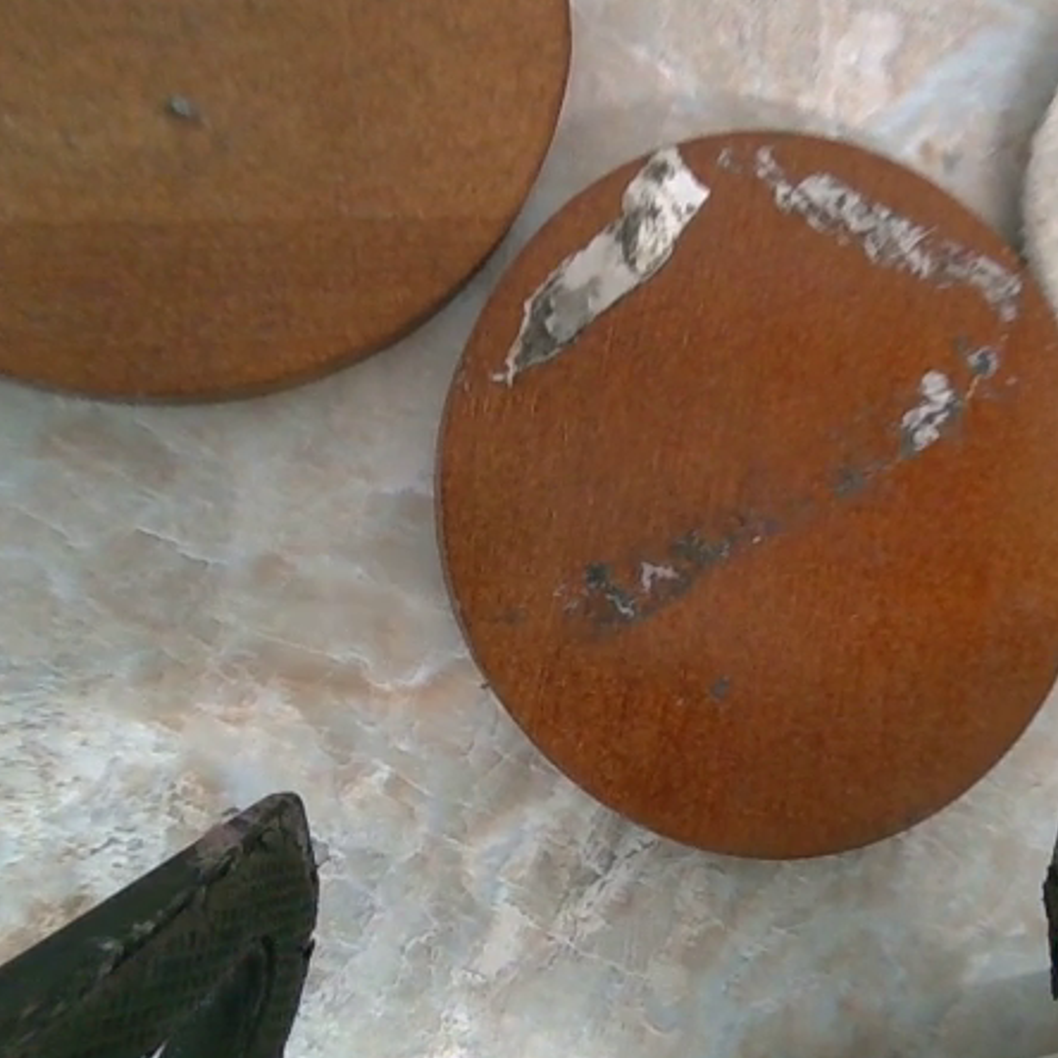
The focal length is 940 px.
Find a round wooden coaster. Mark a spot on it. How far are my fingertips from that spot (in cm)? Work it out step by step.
Where the fingertips would meet: pixel (682, 843), depth ≈ 9.6 cm
Round wooden coaster: pixel (770, 446), depth ≈ 13.9 cm
Ahead = object depth − fingertip depth = 13.9 − 9.6 = 4.3 cm
Right of the fingertips ≈ 1.4 cm
Down from the fingertips ≈ -4.4 cm
Straight-line distance = √(ahead² + right² + down²) = √(4.3² + 1.4² + (-4.4)²) = 6.3 cm
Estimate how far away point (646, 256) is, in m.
0.133
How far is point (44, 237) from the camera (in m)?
0.111
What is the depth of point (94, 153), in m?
0.112
